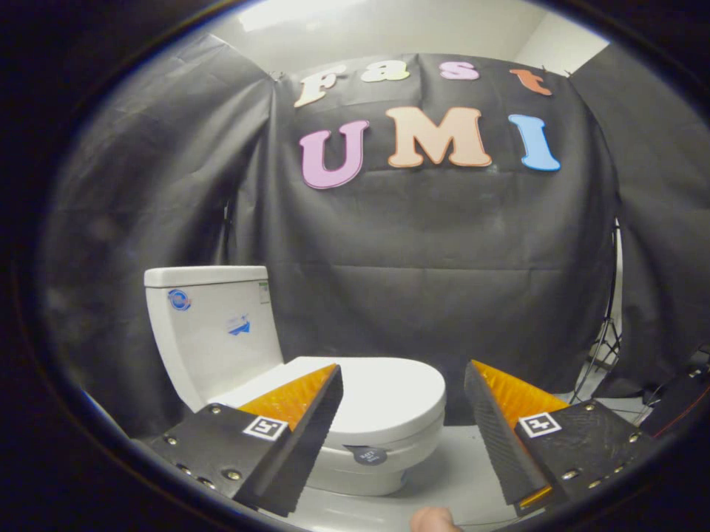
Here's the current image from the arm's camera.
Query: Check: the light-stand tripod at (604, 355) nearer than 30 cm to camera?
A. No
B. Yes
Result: A. No
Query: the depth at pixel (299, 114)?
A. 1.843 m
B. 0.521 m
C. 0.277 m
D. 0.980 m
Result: D. 0.980 m
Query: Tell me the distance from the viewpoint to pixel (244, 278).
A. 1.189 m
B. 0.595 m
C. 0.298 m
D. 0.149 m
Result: B. 0.595 m
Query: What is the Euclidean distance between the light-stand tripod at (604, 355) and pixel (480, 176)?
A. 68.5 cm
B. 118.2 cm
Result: B. 118.2 cm
